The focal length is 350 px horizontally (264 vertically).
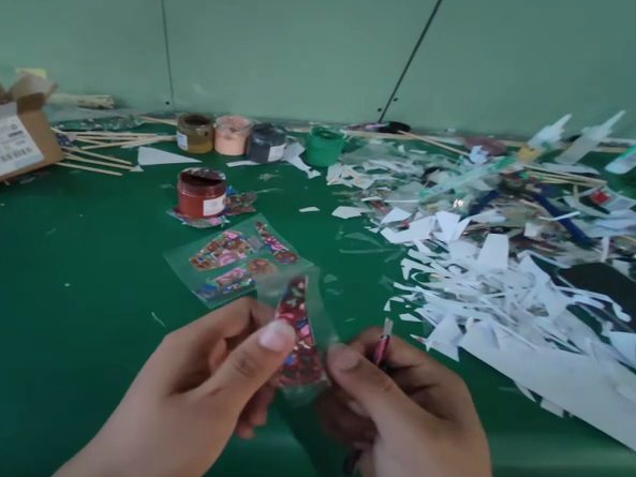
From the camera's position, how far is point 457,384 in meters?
0.175

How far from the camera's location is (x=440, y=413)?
159 millimetres

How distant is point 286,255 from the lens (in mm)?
363

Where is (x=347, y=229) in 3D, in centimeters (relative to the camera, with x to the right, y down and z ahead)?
(3.0, -1.2, 42.4)

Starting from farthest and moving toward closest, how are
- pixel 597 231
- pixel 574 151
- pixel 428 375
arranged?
pixel 574 151, pixel 597 231, pixel 428 375

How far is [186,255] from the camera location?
1.080ft

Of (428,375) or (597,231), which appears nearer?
(428,375)

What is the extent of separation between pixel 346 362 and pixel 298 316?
3.7cm

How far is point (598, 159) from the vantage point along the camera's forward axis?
30.49 inches

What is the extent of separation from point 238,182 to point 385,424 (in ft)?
1.303

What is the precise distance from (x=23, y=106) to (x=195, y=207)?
0.241m

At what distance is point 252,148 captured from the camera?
0.500m

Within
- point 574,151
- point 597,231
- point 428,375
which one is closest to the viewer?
point 428,375

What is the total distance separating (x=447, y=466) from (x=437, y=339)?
0.190 m

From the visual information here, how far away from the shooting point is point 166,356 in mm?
137

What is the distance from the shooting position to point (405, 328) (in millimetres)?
326

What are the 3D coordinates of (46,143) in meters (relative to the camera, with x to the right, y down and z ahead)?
(-0.327, -0.157, 0.376)

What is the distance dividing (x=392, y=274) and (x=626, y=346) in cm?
19.7

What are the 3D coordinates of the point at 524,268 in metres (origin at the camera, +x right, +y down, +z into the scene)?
(0.208, 0.046, 0.426)

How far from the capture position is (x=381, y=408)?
5.77 inches

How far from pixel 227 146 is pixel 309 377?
45.6 cm
